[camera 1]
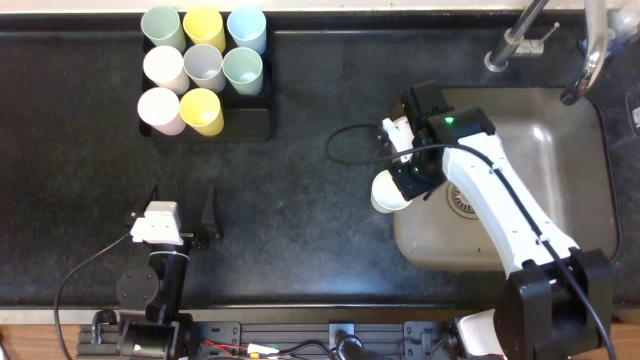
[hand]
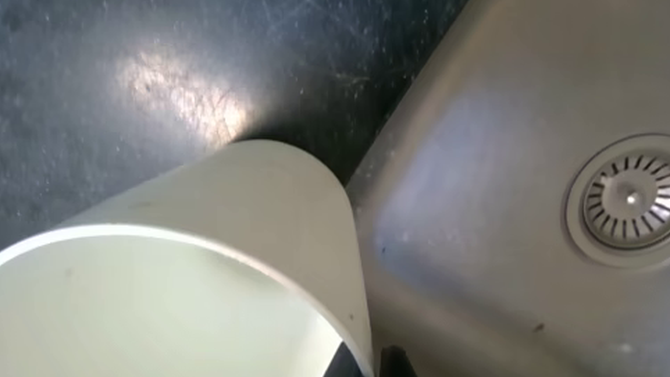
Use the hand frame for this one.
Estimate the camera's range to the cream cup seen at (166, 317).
approximately 12 centimeters
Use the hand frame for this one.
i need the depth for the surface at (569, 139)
approximately 15 centimeters
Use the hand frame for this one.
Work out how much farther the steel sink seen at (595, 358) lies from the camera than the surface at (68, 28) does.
approximately 3 centimeters
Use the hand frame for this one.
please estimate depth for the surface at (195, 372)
approximately 12 centimeters
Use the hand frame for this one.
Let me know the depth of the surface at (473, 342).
approximately 18 centimeters
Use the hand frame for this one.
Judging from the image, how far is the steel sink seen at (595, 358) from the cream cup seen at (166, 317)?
approximately 17 centimeters
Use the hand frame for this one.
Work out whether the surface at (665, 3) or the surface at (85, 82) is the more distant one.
the surface at (85, 82)
